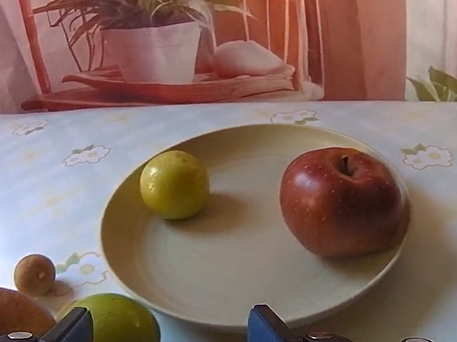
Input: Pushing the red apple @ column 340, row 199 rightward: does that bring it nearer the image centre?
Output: No.
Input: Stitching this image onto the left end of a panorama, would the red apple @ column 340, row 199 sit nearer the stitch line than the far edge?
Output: Yes.
